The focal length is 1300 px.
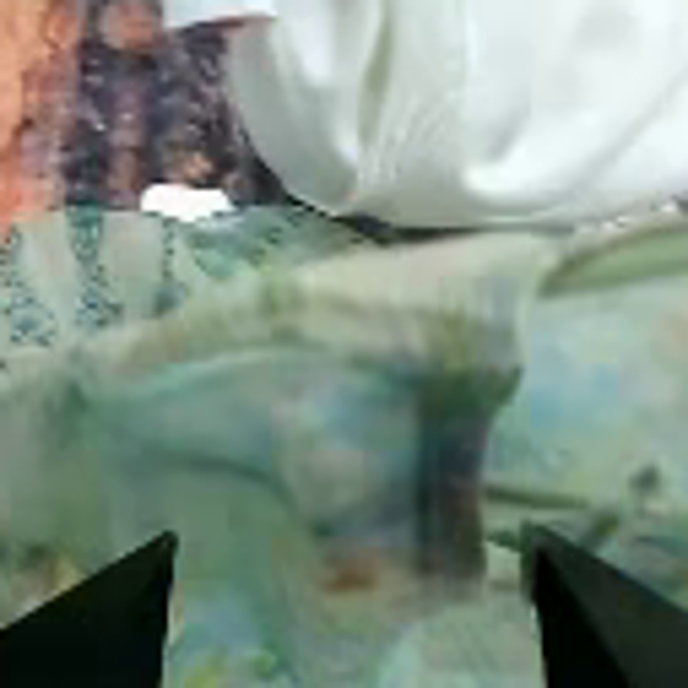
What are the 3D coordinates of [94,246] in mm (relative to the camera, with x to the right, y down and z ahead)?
(-88, -34, 459)

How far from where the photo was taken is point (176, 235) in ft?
1.54

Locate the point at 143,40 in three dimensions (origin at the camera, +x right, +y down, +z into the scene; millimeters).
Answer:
(-75, -114, 491)

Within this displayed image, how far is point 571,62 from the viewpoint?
48.3 cm

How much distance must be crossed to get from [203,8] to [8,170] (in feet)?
0.29

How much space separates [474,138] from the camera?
1.555 ft

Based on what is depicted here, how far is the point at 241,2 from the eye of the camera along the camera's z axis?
459mm

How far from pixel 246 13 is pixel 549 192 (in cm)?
13.0

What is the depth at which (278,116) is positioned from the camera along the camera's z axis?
47.5 cm

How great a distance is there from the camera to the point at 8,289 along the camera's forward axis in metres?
0.44

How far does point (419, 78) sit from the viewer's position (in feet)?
1.53

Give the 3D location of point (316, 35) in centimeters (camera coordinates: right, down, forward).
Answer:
(-1.0, -10.9, 46.4)

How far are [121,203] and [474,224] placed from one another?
131 mm

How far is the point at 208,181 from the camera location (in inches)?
19.07

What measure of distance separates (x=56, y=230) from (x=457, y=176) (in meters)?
0.14

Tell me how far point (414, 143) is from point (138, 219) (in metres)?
0.10

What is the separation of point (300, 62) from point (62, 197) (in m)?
0.10

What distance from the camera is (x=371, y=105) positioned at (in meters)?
0.47
